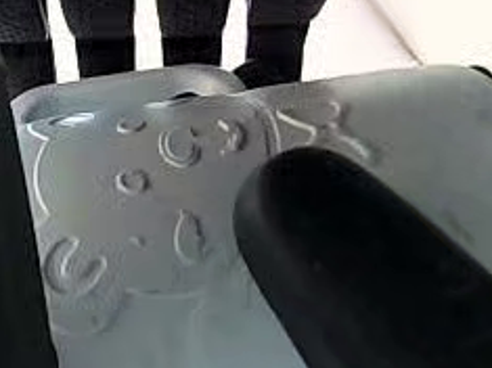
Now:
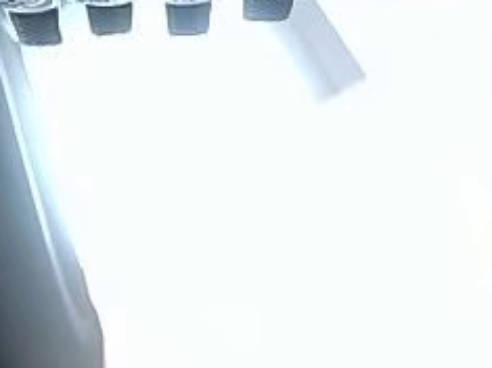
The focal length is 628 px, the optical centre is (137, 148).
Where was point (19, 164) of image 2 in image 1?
moved
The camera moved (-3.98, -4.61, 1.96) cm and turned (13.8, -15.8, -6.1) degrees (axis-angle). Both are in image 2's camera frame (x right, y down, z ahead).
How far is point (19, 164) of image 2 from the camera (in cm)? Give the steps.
In image 1: it moved, so can't triangulate
Estimated depth ≈ 6.3 cm
